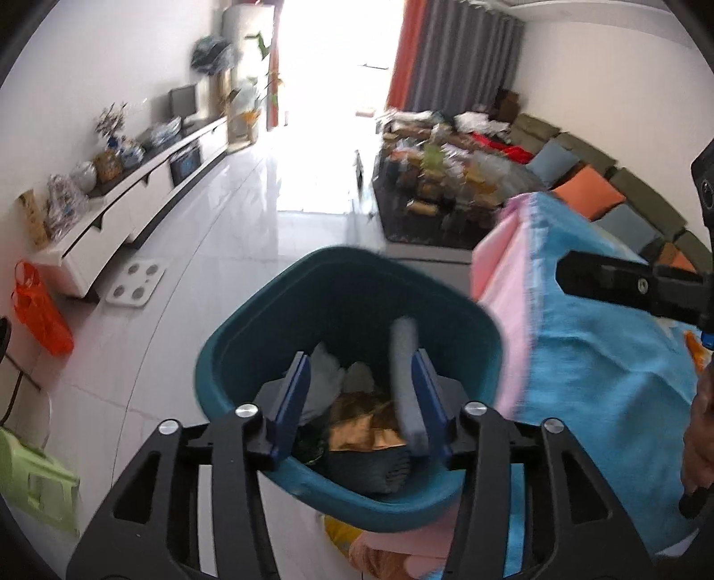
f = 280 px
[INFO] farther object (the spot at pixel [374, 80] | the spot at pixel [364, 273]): The spot at pixel [374, 80]
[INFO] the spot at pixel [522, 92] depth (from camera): 2.28 m
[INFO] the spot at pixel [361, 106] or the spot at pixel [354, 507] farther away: The spot at pixel [361, 106]
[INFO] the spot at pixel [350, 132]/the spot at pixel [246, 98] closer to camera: The spot at pixel [246, 98]
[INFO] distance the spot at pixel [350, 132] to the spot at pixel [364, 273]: 3.40 m
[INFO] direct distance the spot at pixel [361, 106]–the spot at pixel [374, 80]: 0.43 m
